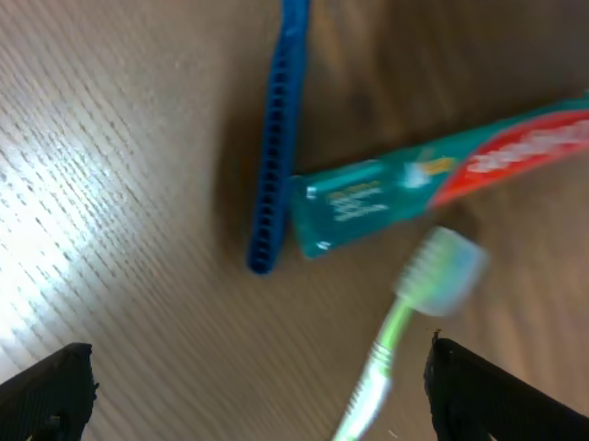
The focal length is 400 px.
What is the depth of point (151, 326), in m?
0.178
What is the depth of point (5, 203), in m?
0.156
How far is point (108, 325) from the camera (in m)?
0.176
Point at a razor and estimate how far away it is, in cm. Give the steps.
Position in the image: (276, 136)
Opposite edges: (263, 134), (296, 138)
Size in pixels = √((296 − 263)² + (138 − 134)²) = 33 px
Real size ≈ 1.3 cm
Distance from the camera = focal length × real size / size in pixels = 400 × 1.3 / 33 = 15.8 cm
